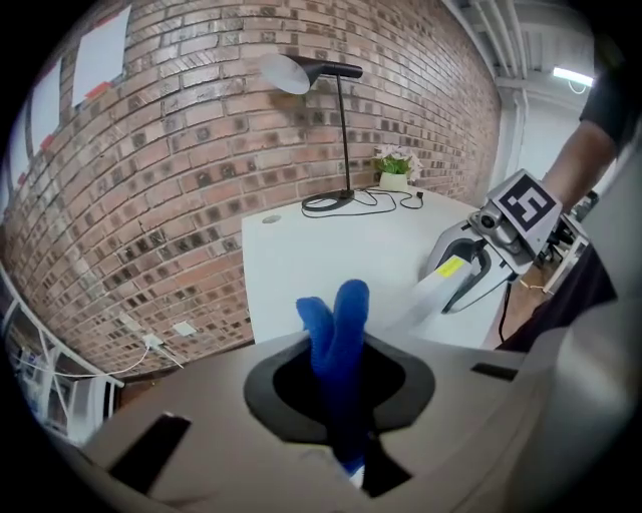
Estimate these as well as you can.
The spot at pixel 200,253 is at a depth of 43.0 centimeters.
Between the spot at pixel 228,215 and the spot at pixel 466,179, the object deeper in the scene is the spot at pixel 466,179.
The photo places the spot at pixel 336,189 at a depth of 59.7 centimeters.
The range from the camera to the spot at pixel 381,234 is 33.2 centimeters.
